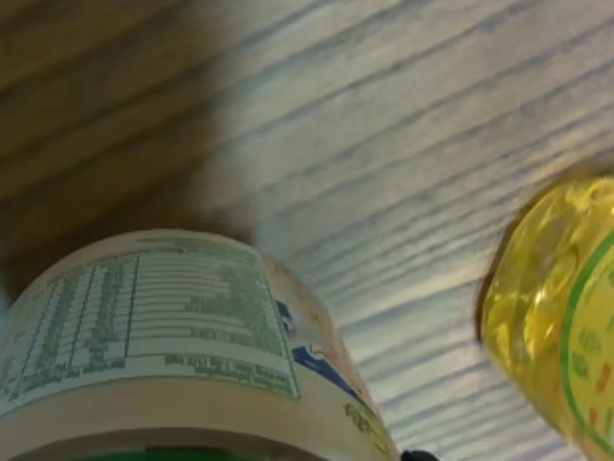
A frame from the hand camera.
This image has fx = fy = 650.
From where this photo was taken, how far away is the point at column 428, row 30?
Somewhere near 14.0 centimetres.
Tell me the distance between the point at column 259, row 0 and the point at column 209, row 116.
Roughly 2.4 centimetres in a straight line.
Can you tell how much farther the camera is from the point at column 517, row 78 than from the point at column 223, row 340?
Approximately 7.0 centimetres.
